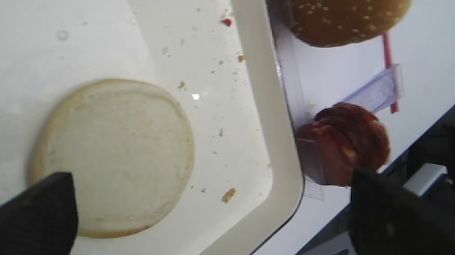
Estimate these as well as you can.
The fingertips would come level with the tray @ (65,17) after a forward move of 3.9 in.
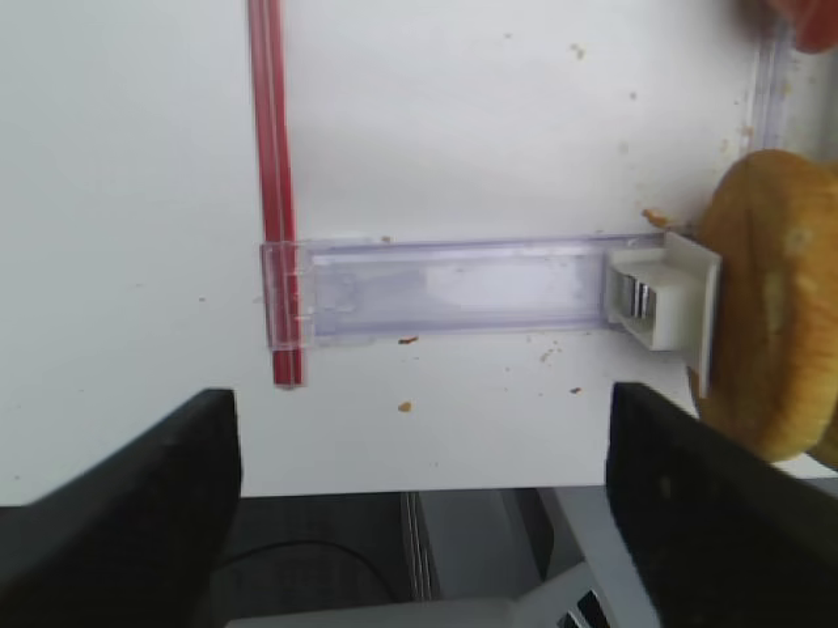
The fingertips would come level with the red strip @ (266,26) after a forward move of 4.8 in.
